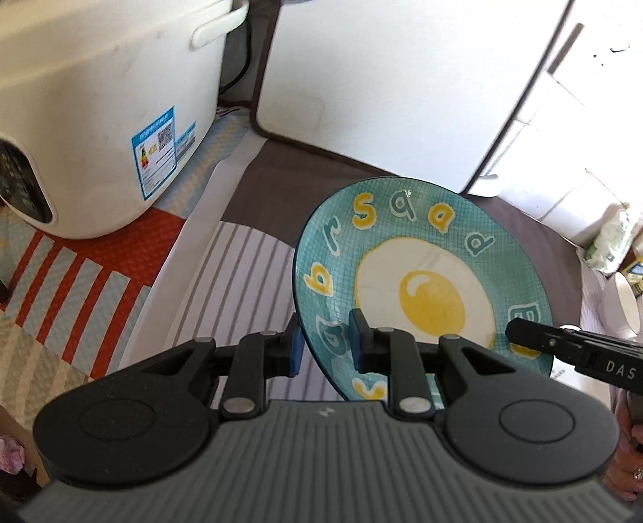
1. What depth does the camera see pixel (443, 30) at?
21.5cm
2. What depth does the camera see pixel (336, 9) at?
22.0cm
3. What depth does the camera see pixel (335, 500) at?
3.6cm
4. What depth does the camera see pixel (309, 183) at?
31.1cm
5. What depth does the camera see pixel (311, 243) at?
17.5cm
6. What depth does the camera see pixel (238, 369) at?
7.6cm
